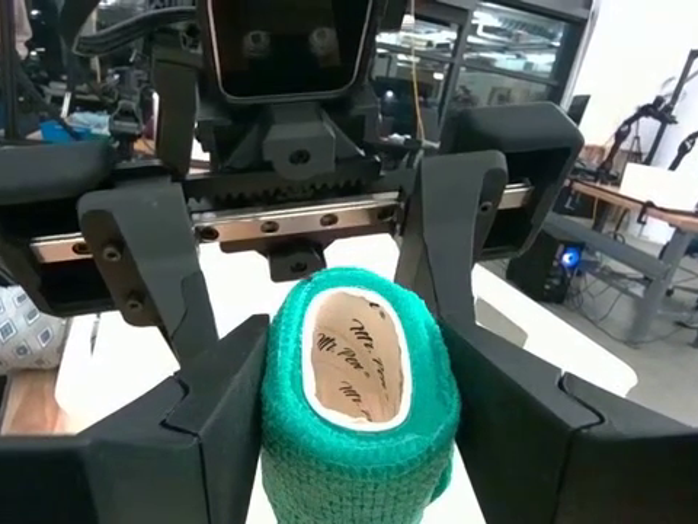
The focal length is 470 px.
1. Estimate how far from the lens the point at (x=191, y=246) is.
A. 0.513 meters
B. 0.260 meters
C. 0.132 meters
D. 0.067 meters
C
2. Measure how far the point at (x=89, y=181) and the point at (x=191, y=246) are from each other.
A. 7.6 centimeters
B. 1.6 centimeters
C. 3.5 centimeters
C
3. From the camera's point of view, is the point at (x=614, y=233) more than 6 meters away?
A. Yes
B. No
B
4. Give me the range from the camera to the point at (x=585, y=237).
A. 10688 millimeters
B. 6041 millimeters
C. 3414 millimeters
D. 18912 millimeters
C
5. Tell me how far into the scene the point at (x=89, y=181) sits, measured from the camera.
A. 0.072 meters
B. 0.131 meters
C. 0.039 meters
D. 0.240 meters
B
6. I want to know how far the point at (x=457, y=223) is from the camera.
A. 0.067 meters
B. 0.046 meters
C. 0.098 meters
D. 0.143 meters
D
